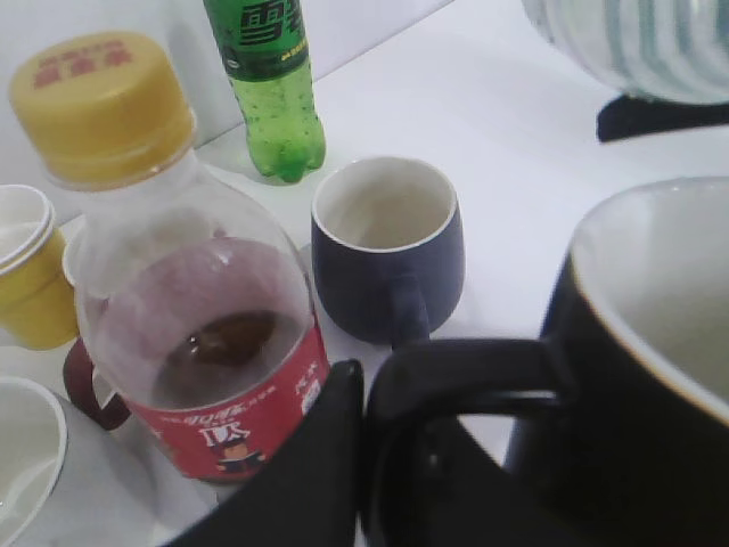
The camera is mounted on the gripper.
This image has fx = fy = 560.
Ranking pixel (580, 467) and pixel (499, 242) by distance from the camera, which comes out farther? pixel (499, 242)
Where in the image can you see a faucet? No faucet visible.
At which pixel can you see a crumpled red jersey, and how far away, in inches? Can't see any crumpled red jersey.
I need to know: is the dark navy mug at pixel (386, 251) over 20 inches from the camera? No.
